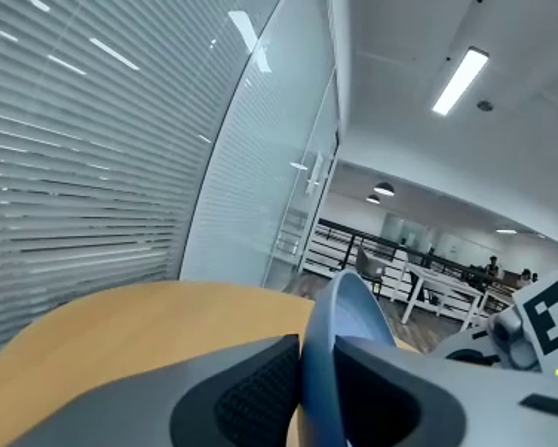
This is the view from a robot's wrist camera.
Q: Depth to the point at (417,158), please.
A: 3.46 metres.
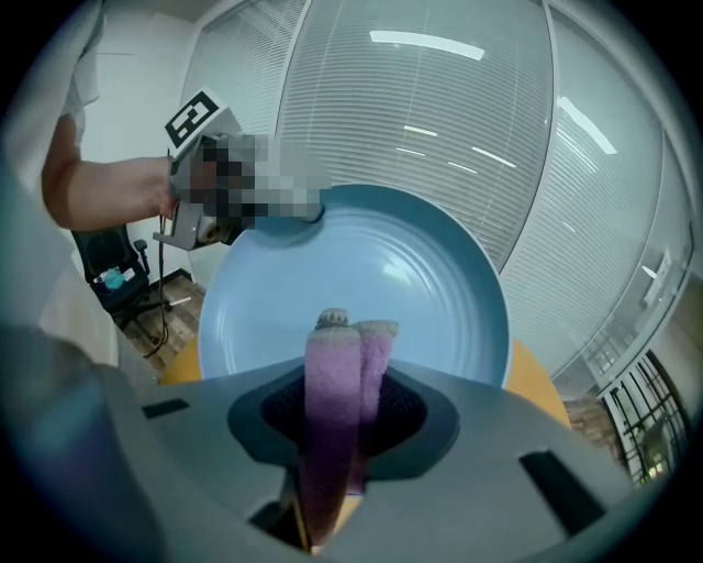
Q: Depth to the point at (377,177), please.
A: 0.57 metres.
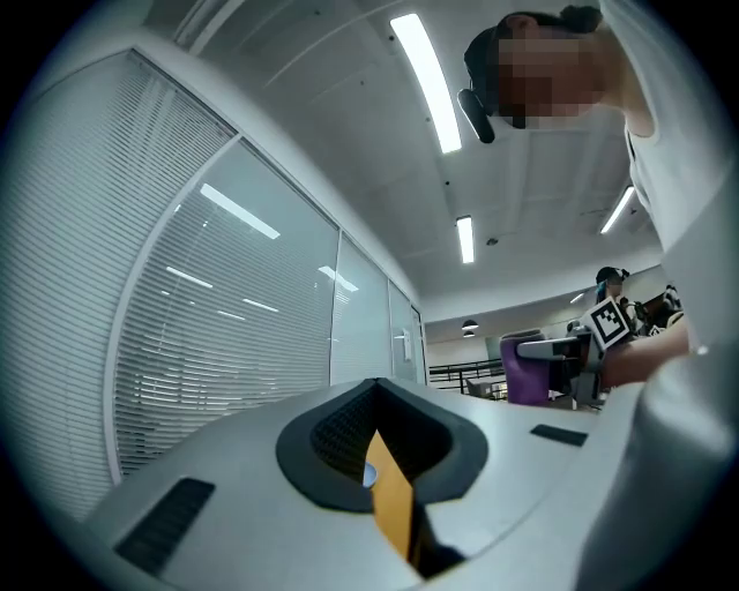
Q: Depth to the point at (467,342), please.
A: 5.45 metres.
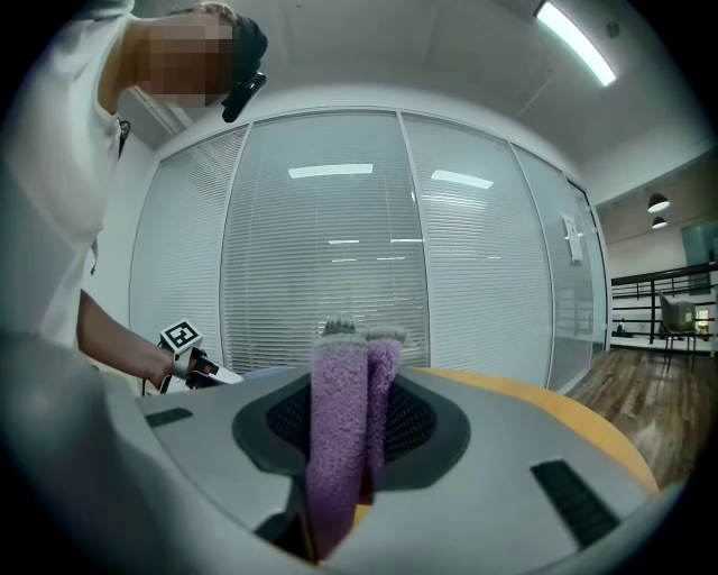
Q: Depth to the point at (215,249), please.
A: 0.79 metres.
